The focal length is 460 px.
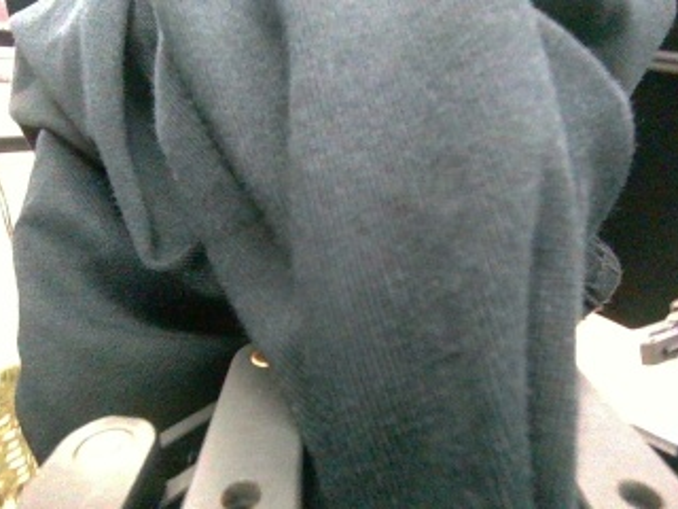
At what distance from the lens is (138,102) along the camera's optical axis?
0.10 meters

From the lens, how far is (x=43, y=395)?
0.10 meters

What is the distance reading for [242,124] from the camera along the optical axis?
0.217 ft

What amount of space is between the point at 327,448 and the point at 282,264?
0.03m

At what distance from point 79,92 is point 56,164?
19 mm

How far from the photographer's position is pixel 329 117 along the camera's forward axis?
0.06 metres

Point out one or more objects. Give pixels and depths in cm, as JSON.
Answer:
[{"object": "dark garment", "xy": [393, 244], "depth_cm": 5.9}]

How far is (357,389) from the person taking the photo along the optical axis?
0.06m

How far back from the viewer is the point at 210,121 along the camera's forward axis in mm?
68

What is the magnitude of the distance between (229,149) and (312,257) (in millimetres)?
21

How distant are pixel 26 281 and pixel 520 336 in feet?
0.34

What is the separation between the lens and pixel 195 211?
7.3 cm

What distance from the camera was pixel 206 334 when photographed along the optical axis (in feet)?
0.34

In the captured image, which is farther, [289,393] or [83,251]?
[83,251]

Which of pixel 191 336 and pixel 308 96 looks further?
pixel 191 336

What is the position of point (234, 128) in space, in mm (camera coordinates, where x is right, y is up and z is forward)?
(-15, 18, 66)

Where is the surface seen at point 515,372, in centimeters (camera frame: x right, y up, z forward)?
(2.2, -1.5, 5.7)

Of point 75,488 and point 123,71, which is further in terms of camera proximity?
point 123,71
